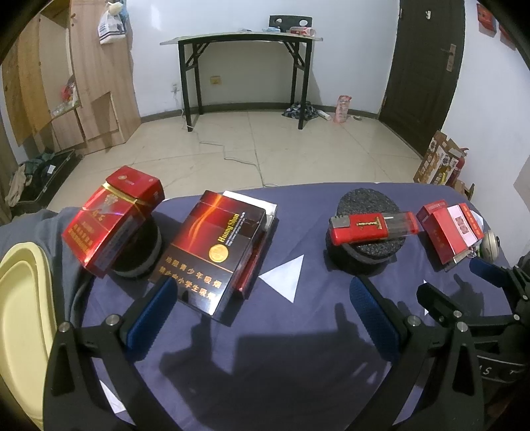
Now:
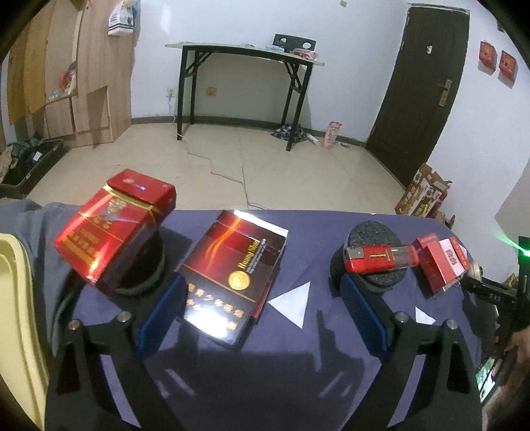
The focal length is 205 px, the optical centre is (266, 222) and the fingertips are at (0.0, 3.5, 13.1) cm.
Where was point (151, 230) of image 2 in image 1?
[138, 220]
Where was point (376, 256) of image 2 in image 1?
[365, 224]
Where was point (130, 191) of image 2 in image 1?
[122, 187]
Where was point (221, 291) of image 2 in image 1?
[202, 264]
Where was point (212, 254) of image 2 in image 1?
[194, 231]
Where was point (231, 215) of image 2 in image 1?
[213, 194]
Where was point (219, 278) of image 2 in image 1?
[200, 253]
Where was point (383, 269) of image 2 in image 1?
[374, 238]
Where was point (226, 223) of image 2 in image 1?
[208, 202]
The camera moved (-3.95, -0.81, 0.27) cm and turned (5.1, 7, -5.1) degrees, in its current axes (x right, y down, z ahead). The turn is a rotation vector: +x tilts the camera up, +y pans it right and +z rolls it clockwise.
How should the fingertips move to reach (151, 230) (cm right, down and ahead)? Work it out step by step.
Same point in image 1: (138, 220)
Lens distortion: too large to triangulate
Depth ≈ 14.1 cm
Right of the camera ≈ -8.9 cm
Down from the camera ≈ 0.6 cm
From the fingertips = (right, down, depth) − fingertips = (-8.9, 0.6, 14.1) − (0.0, 3.5, 13.1) = (-8.9, -2.9, 1.0) cm
Between the fingers? no
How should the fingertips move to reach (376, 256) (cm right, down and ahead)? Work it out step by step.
Same point in image 1: (365, 224)
Lens distortion: too large to triangulate
Depth ≈ 17.8 cm
Right of the camera ≈ 10.9 cm
Down from the camera ≈ 3.3 cm
From the fingertips = (right, down, depth) − fingertips = (10.9, 3.3, 17.8) − (0.0, 3.5, 13.1) = (10.9, -0.2, 4.7) cm
Between the fingers? no
